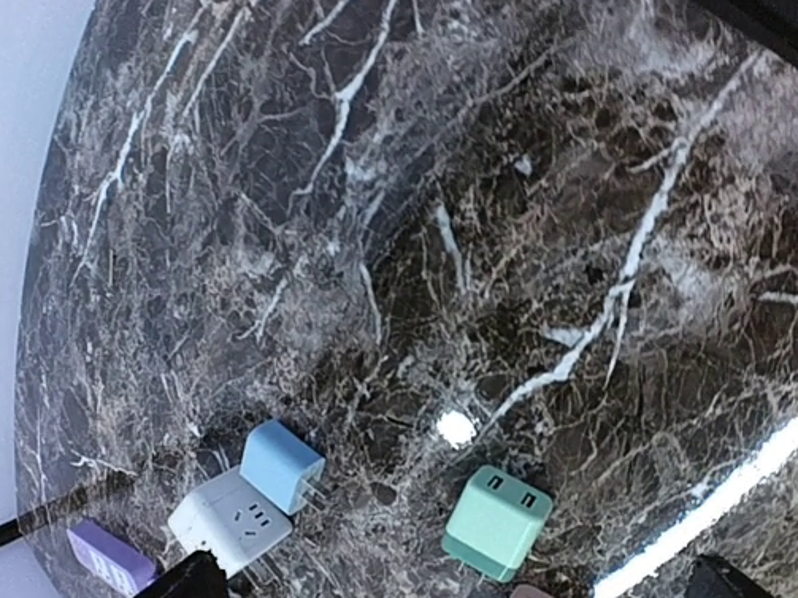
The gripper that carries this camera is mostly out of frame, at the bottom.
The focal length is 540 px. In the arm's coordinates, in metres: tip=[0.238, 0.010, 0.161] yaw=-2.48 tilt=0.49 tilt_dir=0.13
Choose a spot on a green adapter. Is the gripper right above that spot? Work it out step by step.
Green adapter: at (497, 521)
Spot straight below the gripper: (607, 370)
Offset right in the image ≈ -0.040 m
Offset up in the image ≈ -0.071 m
Image right, in the arm's axes = (cos(yaw), sin(yaw)) = (cos(-2.48), sin(-2.48)) = (-0.789, -0.614)
Image up, in the arm's axes = (-sin(yaw), cos(yaw)) = (0.614, -0.789)
Move = offset right × image right + offset up × image up = -0.040 × (-0.789, -0.614) + (-0.071) × (0.614, -0.789) = (-0.012, 0.081) m
Goal = tip + move = (0.238, 0.010) + (-0.012, 0.081) = (0.226, 0.091) m
Distance to move = √((-0.012)² + 0.081²) = 0.082 m
Lined up (within 0.02 m)? 0.082 ≥ 0.02, so no
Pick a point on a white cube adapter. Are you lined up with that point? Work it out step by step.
White cube adapter: at (226, 517)
Spot straight below the gripper: (607, 370)
Offset right in the image ≈ -0.210 m
Offset up in the image ≈ -0.112 m
Image right, in the arm's axes = (cos(yaw), sin(yaw)) = (cos(-2.48), sin(-2.48)) = (-0.789, -0.614)
Image up, in the arm's axes = (-sin(yaw), cos(yaw)) = (0.614, -0.789)
Move = offset right × image right + offset up × image up = -0.210 × (-0.789, -0.614) + (-0.112) × (0.614, -0.789) = (0.097, 0.217) m
Goal = tip + move = (0.238, 0.010) + (0.097, 0.217) = (0.335, 0.227) m
Distance to move = √(0.097² + 0.217²) = 0.238 m
Lined up (within 0.02 m)? 0.238 ≥ 0.02, so no
